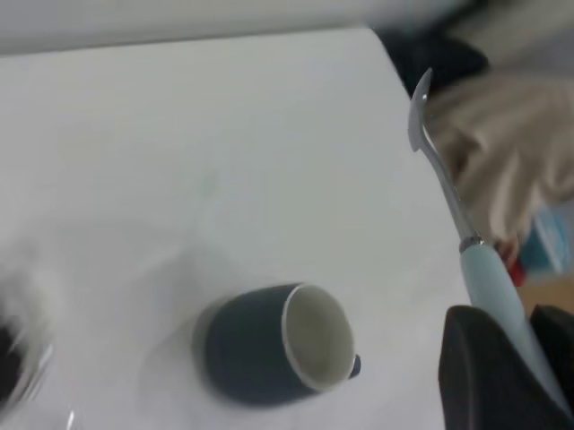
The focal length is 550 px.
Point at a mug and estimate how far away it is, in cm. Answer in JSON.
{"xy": [280, 345], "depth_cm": 37.5}
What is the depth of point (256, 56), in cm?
61.2
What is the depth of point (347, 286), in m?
0.593
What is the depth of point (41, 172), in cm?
37.5
